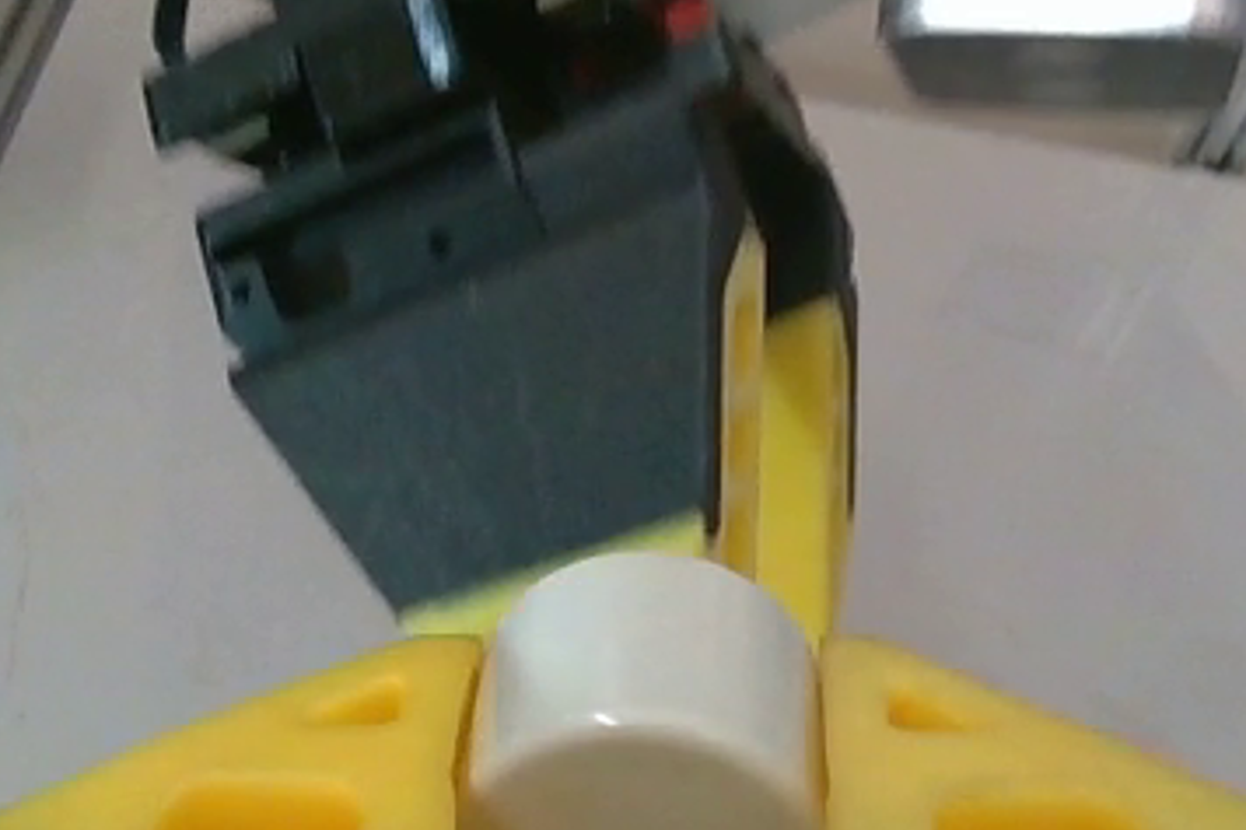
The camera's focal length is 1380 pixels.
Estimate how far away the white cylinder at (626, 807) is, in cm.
7.3
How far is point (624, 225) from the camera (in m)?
0.144
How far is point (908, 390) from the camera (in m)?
0.582
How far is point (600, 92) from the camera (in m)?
0.173
